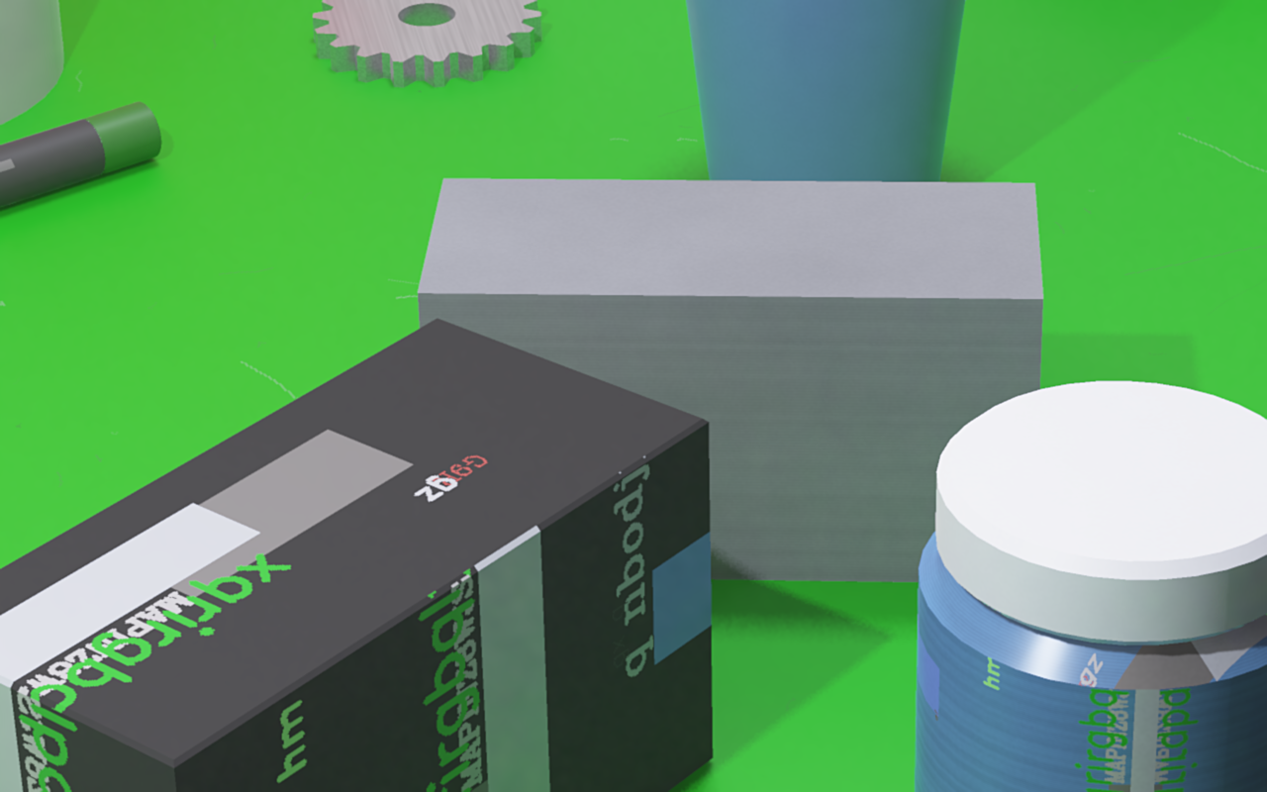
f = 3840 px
> Taking the block at (769, 336) as the reference, how far behind it is the gear at (426, 38) in depth?
A: 14.1 cm
B: 24.5 cm
B: 24.5 cm
> the depth at point (49, 522)?
A: 32.8 cm
B: 21.1 cm
C: 51.1 cm
D: 79.6 cm
D: 79.6 cm
> What's the z-distance of point (662, 358) from the camera?
A: 247.1 cm
B: 135.8 cm
C: 41.1 cm
D: 74.7 cm
D: 74.7 cm
> What depth does the camera see point (263, 677) at?
A: 61.0 cm
B: 32.2 cm
A: 61.0 cm
> Between the block at (769, 336) and the gear at (426, 38), what's the distance?
A: 37.8 cm
B: 27.0 cm
B: 27.0 cm
> Find the distance between point (1057, 213) and the camera.
A: 91.0 cm
B: 43.9 cm
A: 91.0 cm
